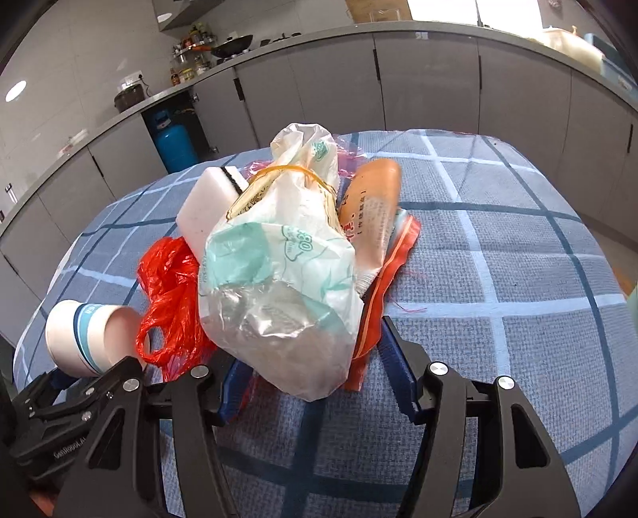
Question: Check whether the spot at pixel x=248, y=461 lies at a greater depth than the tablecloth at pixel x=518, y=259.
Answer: No.

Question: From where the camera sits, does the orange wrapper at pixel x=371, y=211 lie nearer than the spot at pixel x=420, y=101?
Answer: Yes.

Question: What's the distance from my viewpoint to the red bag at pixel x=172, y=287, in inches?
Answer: About 5.5 inches.

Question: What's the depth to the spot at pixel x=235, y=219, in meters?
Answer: About 0.079 meters.

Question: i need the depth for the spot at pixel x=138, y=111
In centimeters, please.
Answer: About 98.7 centimeters.

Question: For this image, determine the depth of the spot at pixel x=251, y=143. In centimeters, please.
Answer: About 142.2 centimeters.

